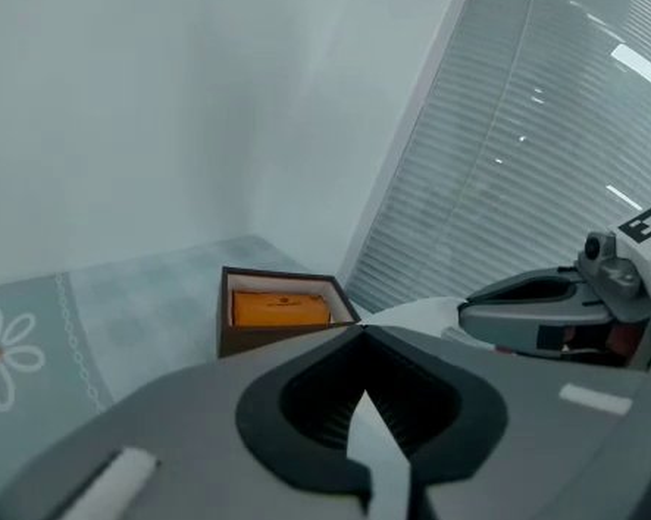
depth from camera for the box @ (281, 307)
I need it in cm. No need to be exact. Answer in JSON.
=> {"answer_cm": 33}
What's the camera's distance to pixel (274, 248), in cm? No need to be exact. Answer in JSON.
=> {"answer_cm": 64}
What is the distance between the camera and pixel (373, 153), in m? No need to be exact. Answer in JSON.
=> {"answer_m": 0.45}
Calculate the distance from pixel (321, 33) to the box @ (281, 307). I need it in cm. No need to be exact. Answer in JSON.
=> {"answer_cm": 64}
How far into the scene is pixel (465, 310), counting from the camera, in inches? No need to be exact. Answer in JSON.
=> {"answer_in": 6}
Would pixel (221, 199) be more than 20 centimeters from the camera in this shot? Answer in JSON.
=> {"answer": true}
